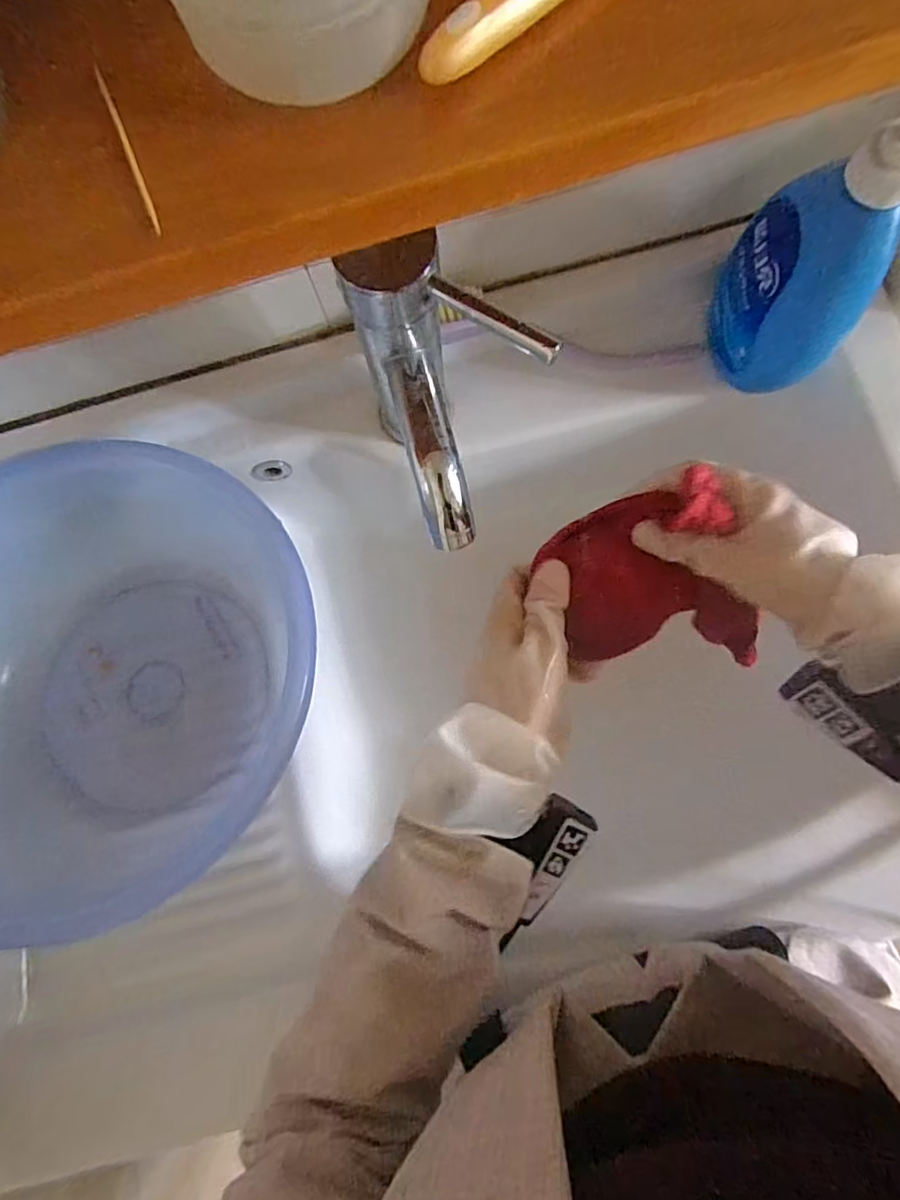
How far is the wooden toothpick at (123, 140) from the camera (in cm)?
16.8
